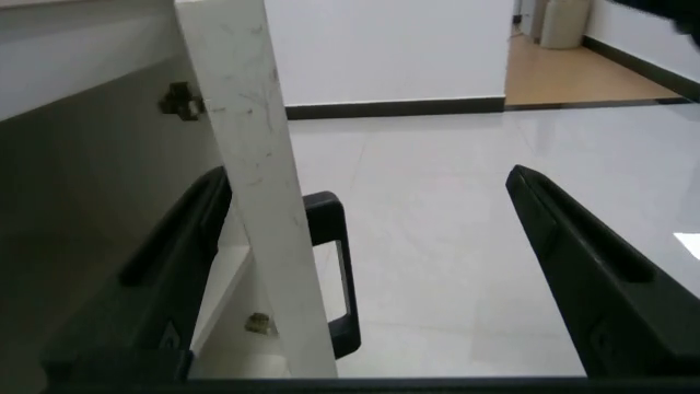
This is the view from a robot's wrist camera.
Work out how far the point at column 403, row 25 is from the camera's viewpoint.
I'd estimate 5.5ft.

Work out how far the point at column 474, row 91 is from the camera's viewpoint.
I'd estimate 6.0ft.

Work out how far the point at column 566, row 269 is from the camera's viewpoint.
I'd estimate 0.3ft.

